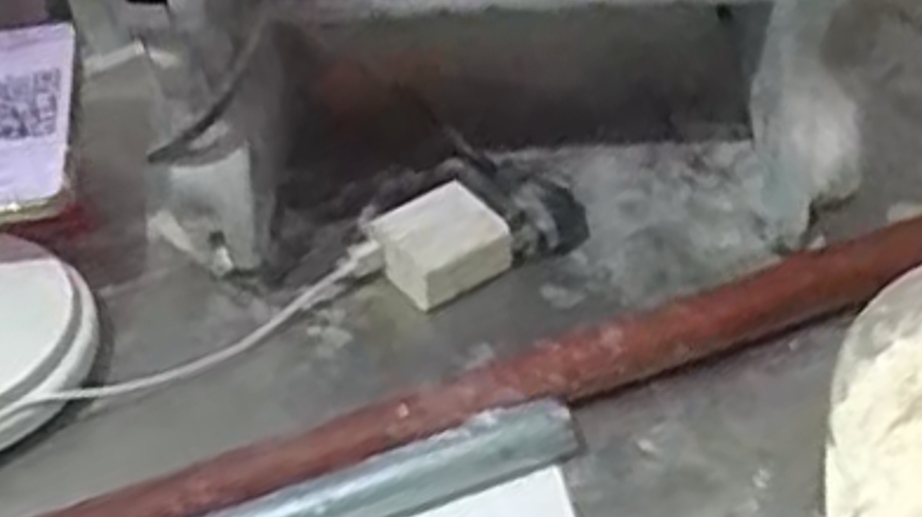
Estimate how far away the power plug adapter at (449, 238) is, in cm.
73.3
